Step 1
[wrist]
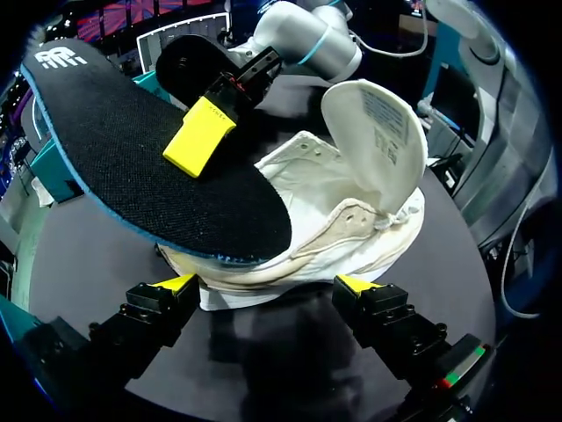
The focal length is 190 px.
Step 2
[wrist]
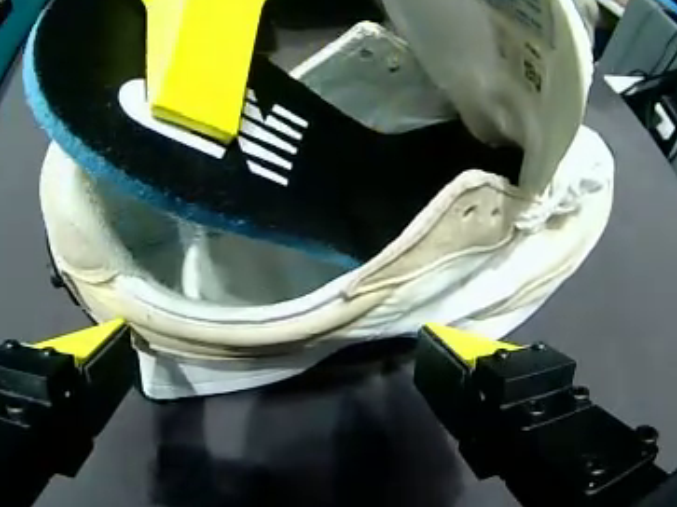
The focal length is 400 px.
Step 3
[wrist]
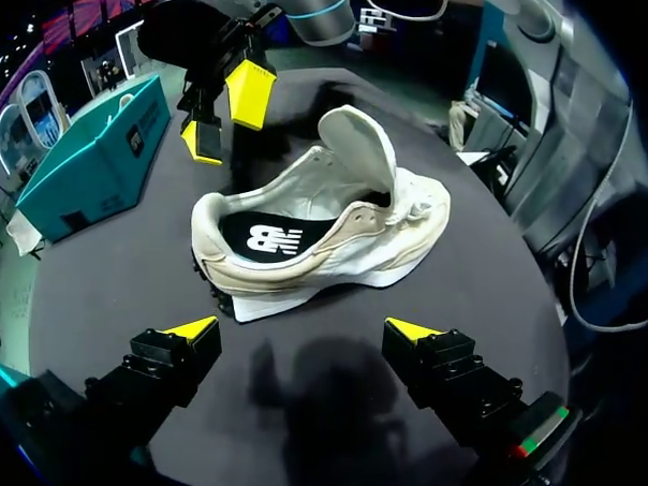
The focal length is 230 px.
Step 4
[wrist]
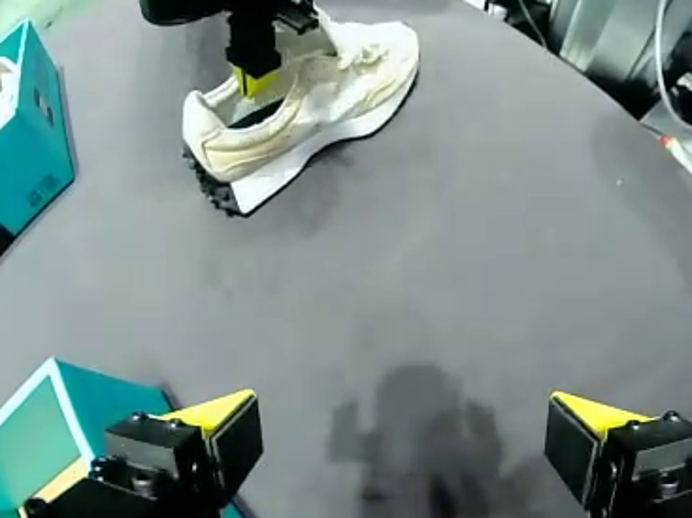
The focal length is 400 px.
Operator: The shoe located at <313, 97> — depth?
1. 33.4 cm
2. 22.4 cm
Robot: 1
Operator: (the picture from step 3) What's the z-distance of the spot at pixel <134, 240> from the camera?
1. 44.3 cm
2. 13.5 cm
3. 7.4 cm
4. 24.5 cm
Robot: 4
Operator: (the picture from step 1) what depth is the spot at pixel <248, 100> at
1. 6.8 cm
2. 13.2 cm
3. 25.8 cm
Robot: 2
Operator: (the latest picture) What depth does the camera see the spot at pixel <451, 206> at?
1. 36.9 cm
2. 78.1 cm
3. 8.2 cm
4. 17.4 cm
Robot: 1
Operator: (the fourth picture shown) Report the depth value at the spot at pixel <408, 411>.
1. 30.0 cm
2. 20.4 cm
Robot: 1
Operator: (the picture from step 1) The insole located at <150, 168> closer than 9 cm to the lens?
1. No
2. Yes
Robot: 2
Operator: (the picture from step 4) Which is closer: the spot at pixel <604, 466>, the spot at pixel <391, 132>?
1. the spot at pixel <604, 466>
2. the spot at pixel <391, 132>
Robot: 1
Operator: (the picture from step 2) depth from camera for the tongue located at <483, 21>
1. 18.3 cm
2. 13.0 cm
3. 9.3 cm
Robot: 3
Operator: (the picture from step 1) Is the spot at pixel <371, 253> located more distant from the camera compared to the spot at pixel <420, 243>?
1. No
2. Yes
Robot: 1
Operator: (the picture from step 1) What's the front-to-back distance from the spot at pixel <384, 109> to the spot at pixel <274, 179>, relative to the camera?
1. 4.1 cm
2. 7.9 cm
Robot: 2
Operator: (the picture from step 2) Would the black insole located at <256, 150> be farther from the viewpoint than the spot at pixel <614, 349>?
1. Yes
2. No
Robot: 2
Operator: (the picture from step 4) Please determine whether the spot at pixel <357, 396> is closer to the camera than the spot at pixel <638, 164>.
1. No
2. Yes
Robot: 2
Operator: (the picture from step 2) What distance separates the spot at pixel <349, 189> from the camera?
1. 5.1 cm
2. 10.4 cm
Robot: 2
